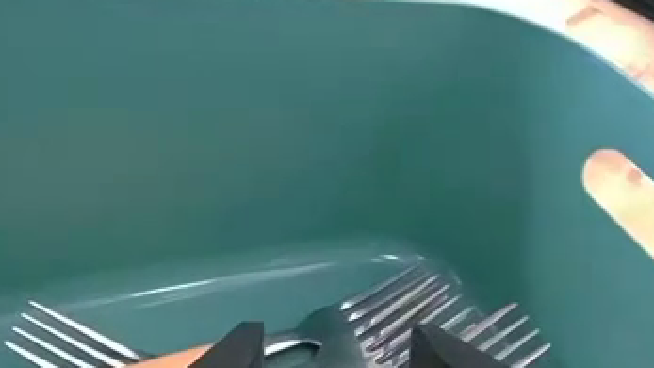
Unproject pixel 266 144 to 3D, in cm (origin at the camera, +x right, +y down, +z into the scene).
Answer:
(-2.6, -1.7, 26.5)

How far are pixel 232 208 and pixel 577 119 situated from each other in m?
0.152

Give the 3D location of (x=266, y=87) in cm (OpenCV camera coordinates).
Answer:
(-2.5, -3.9, 25.2)

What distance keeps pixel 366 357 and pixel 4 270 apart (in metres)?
0.152

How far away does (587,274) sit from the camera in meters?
0.269

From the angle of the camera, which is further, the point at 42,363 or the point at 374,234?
the point at 374,234

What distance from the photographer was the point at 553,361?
28.3cm

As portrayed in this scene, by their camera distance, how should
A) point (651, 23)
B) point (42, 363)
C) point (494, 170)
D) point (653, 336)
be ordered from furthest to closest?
point (651, 23) → point (494, 170) → point (653, 336) → point (42, 363)

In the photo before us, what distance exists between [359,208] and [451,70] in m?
0.076

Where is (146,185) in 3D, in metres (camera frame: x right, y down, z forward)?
(-0.076, 0.001, 0.251)

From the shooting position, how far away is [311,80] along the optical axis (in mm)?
259

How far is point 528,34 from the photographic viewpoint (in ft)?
0.885

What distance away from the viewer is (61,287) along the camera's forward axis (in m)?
0.245

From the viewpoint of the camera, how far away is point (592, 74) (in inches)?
10.21

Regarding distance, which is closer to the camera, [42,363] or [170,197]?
[42,363]

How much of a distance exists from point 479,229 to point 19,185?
0.210m

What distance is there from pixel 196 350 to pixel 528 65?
0.184 metres

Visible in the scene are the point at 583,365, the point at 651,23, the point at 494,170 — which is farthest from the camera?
the point at 651,23

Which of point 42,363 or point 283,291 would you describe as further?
point 283,291

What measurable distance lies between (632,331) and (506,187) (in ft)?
0.273

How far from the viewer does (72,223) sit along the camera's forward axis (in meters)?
0.244

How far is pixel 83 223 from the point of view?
0.246m

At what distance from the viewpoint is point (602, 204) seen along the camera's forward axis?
261 mm
